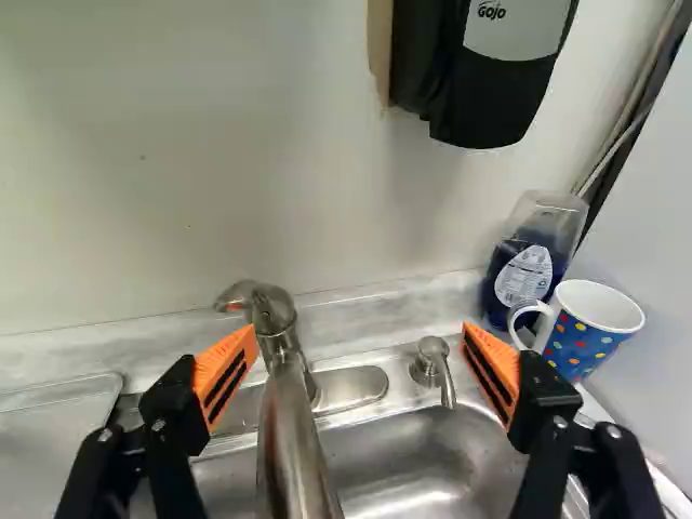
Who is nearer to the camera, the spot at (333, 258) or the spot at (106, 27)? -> The spot at (106, 27) is nearer the lens.
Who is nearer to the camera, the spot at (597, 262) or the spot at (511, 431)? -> The spot at (511, 431) is nearer the lens.
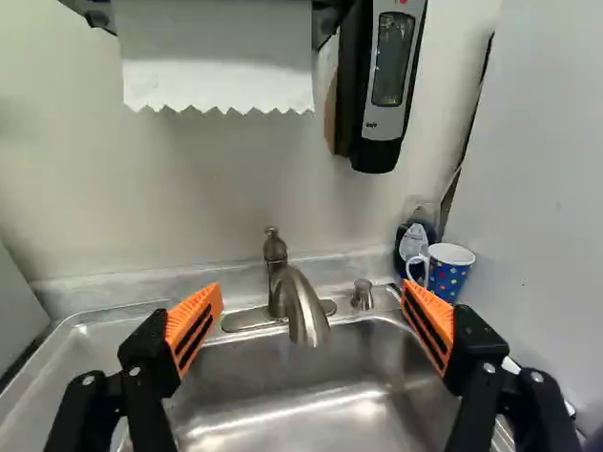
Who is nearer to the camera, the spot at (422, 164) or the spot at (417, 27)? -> The spot at (417, 27) is nearer the lens.
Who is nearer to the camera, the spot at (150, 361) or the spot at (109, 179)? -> The spot at (150, 361) is nearer the lens.
